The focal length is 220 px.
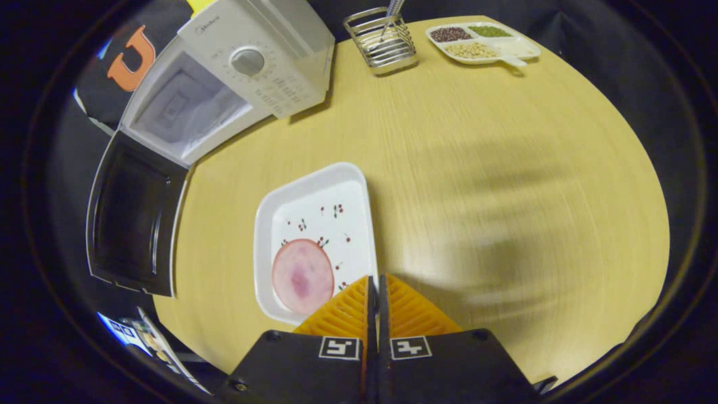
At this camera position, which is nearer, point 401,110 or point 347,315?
point 347,315

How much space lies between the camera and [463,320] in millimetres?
131

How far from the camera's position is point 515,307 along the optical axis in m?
0.118

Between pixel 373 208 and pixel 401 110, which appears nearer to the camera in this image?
pixel 373 208

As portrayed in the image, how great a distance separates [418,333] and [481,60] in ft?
1.065

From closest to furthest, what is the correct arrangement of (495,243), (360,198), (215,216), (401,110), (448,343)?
(448,343) < (495,243) < (360,198) < (401,110) < (215,216)

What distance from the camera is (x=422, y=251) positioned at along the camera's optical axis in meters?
0.165

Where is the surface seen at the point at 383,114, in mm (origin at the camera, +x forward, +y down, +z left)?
(233, -115, -28)

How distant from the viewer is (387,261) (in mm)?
173

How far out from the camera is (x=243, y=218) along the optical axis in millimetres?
259

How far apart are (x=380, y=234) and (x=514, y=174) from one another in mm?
135

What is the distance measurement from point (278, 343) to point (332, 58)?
0.470 meters

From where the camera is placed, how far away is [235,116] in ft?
0.981

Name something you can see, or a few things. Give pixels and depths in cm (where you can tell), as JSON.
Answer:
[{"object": "door", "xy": [129, 215]}, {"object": "plate", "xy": [314, 215], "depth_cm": 20.6}]

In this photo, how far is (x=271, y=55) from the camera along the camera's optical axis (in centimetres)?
17.8

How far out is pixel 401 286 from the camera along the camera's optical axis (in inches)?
4.91

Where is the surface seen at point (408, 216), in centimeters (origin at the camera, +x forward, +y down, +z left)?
(18.1, 1.5, -4.1)

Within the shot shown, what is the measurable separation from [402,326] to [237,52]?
0.311 meters
